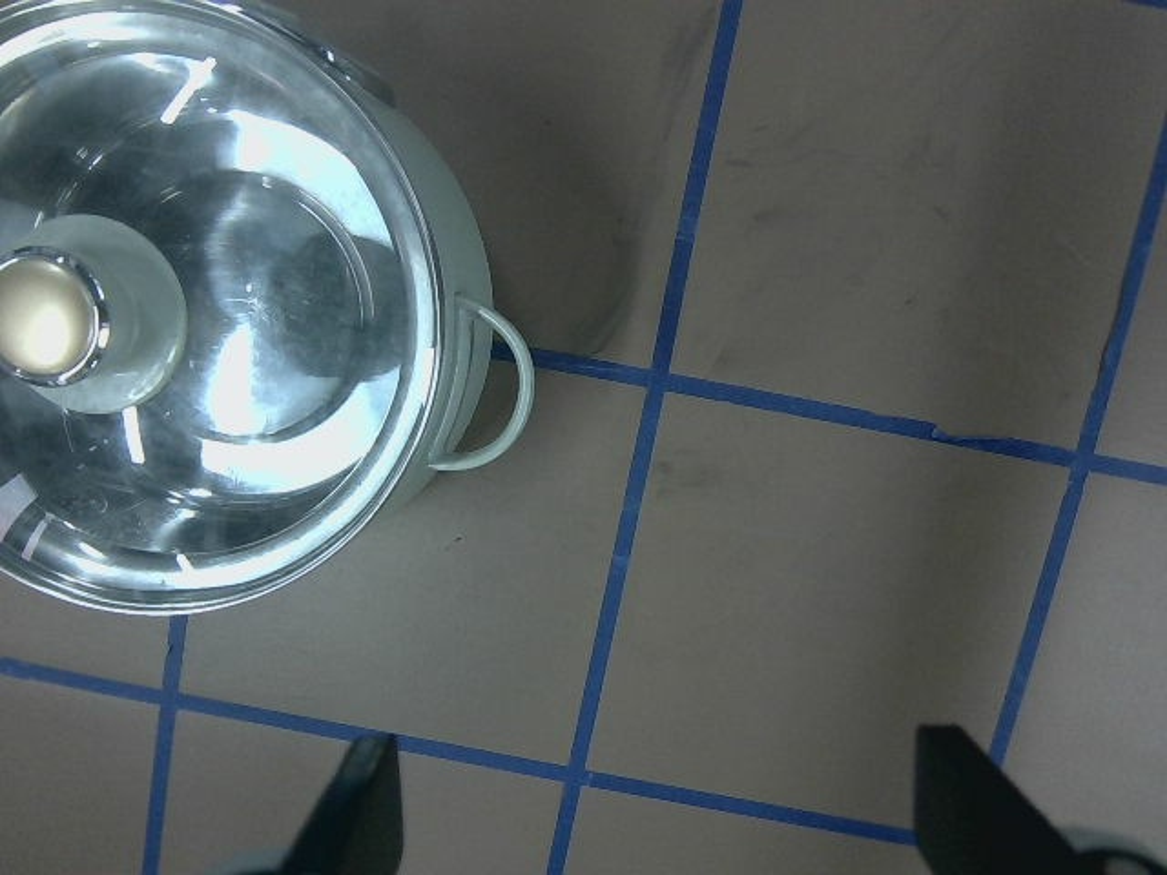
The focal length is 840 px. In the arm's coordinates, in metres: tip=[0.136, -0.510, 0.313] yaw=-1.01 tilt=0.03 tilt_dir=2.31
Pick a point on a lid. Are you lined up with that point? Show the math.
Lid: pixel (274, 367)
Going straight down, the gripper lands at: (628, 487)
Gap right in the image ≈ -0.156 m
Gap up in the image ≈ 0.071 m
Image right, in the arm's axes = (cos(yaw), sin(yaw)) = (cos(-1.01), sin(-1.01)) = (0.532, -0.847)
Image up, in the arm's axes = (-sin(yaw), cos(yaw)) = (0.847, 0.532)
Move = gap right · image right + gap up · image up = -0.156 · (0.532, -0.847) + 0.071 · (0.847, 0.532) = (-0.023, 0.170) m
Target = tip + move = (0.136, -0.510) + (-0.023, 0.170) = (0.113, -0.340) m
Distance to move = √((-0.023)² + 0.170²) = 0.172 m
Lined up (within 0.02 m)? 0.172 ≥ 0.02, so no
